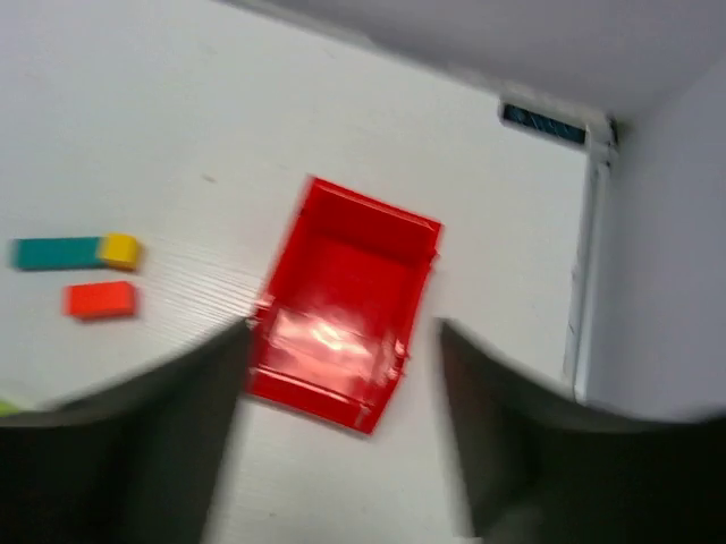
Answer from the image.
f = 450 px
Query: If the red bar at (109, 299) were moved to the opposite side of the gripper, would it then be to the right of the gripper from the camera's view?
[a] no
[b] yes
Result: [b]
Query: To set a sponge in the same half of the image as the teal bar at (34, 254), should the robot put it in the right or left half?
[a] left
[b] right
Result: [a]
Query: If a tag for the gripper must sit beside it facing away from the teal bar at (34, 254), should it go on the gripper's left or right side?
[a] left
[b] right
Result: [b]
